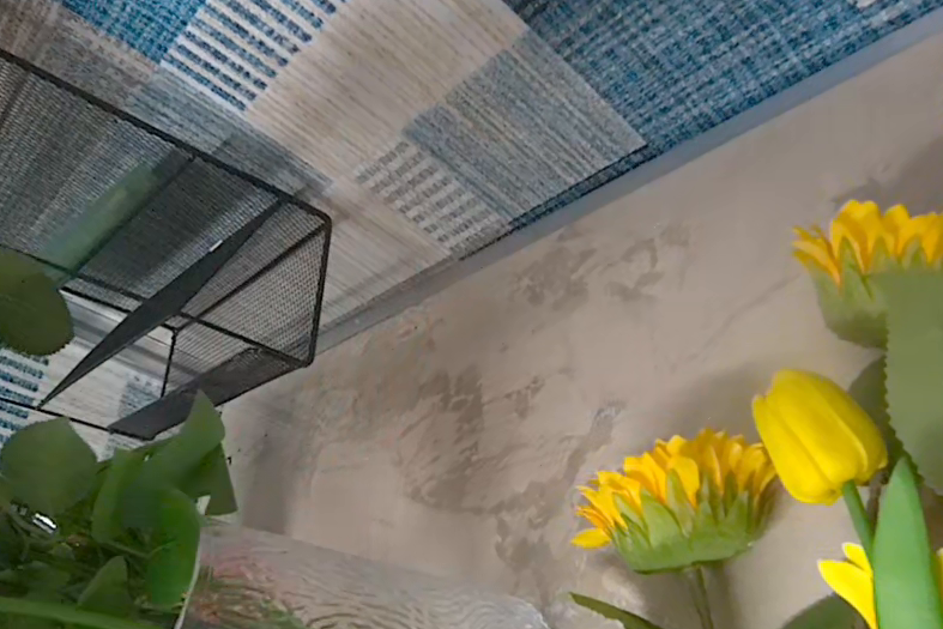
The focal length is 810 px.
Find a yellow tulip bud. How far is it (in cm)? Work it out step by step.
Position in the image: (823, 440)
Edge pixels: (773, 461), (854, 403)
Span in the image = √((854 - 773)² + (461 - 403)²) = 100 px
Actual span ≈ 3.3 cm
Distance = focal length · actual span / span in the image = 810 · 3.3 / 100 = 26.7 cm
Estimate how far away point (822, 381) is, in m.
0.286
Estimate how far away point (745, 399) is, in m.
0.391
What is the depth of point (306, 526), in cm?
68.9
